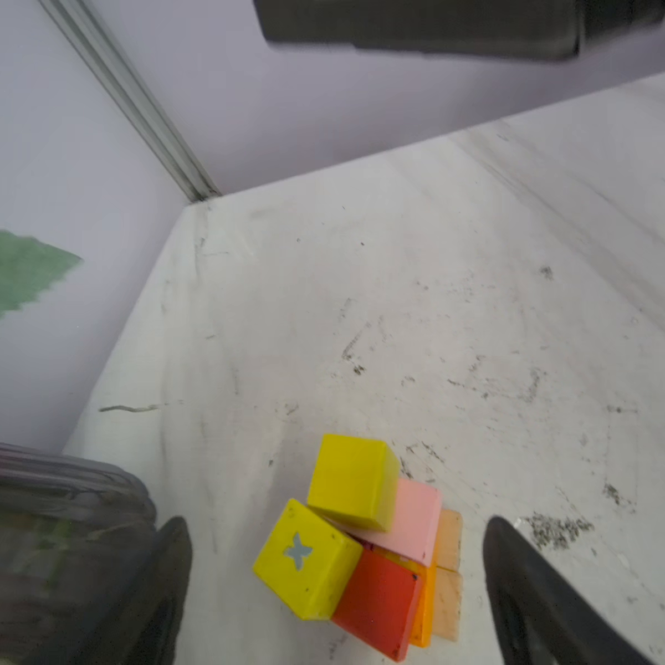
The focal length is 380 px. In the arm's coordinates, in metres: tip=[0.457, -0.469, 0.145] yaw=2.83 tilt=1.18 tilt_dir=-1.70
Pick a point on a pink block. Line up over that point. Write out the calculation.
Pink block: pixel (417, 527)
Spot straight below the gripper: (417, 584)
Gap right in the picture ≈ 0.003 m
Gap up in the picture ≈ 0.020 m
Picture right, in the arm's axes = (cos(yaw), sin(yaw)) = (cos(2.83), sin(2.83)) = (-0.952, 0.307)
Picture up, in the arm's axes = (-sin(yaw), cos(yaw)) = (-0.307, -0.952)
Move = gap right × picture right + gap up × picture up = 0.003 × (-0.952, 0.307) + 0.020 × (-0.307, -0.952) = (-0.009, -0.018) m
Target = tip + move = (0.457, -0.469) + (-0.009, -0.018) = (0.448, -0.487) m
Distance to move = √((-0.009)² + (-0.018)²) = 0.02012 m
Lined up before moving (within 0.02 m)? 0.02012 ≥ 0.02, so no
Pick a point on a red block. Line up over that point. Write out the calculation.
Red block: pixel (379, 604)
Spot straight below the gripper: (417, 584)
Gap right in the picture ≈ -0.016 m
Gap up in the picture ≈ -0.005 m
Picture right, in the arm's axes = (cos(yaw), sin(yaw)) = (cos(2.83), sin(2.83)) = (-0.952, 0.307)
Picture up, in the arm's axes = (-sin(yaw), cos(yaw)) = (-0.307, -0.952)
Move = gap right × picture right + gap up × picture up = -0.016 × (-0.952, 0.307) + (-0.005) × (-0.307, -0.952) = (0.017, 0.000) m
Target = tip + move = (0.457, -0.469) + (0.017, 0.000) = (0.474, -0.469) m
Distance to move = √(0.017² + 0.000²) = 0.017 m
Lined up before moving (within 0.02 m)? 0.017 < 0.02, so yes
